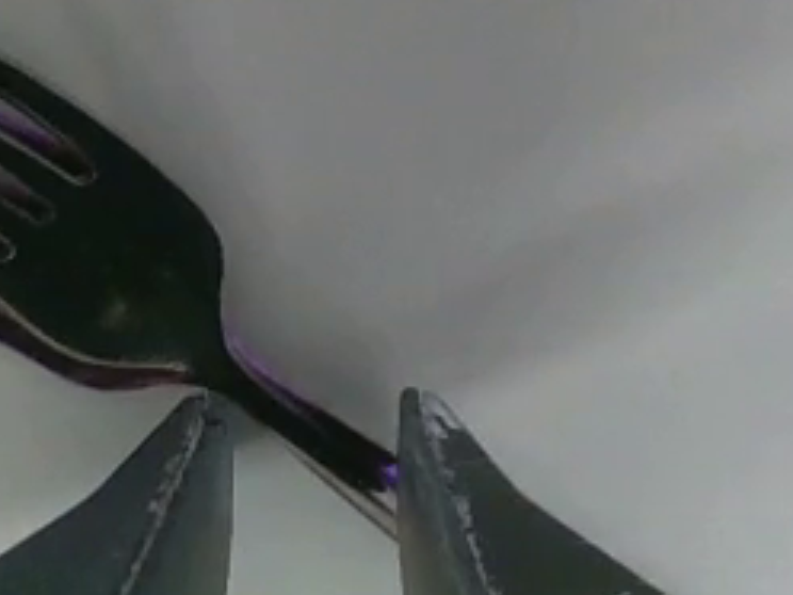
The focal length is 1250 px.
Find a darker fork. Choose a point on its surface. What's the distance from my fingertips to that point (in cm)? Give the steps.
Where the fingertips would meet: pixel (309, 422), depth ≈ 14.9 cm
Darker fork: pixel (87, 267), depth ≈ 13.9 cm
Ahead = object depth - fingertip depth = 13.9 - 14.9 = -1.0 cm
Right of the fingertips ≈ -2.5 cm
Down from the fingertips ≈ -1.8 cm
Straight-line distance = √(ahead² + right² + down²) = √((-1.0)² + (-2.5)² + (-1.8)²) = 3.2 cm
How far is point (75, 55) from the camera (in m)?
0.132
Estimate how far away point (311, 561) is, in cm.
16.0
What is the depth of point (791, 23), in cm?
15.0
